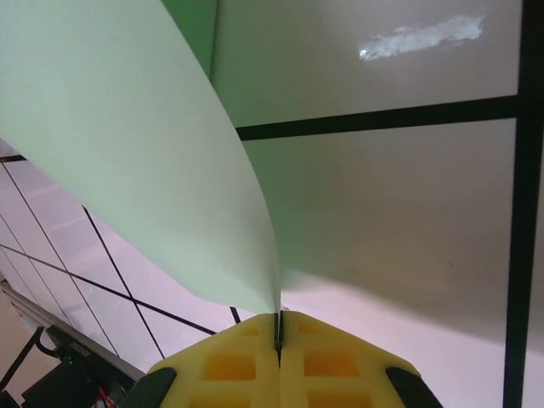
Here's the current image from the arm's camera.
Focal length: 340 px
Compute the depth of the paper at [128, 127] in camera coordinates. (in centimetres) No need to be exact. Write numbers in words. Ten centimetres
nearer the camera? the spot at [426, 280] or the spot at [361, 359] The spot at [361, 359]
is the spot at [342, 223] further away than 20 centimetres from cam Nope
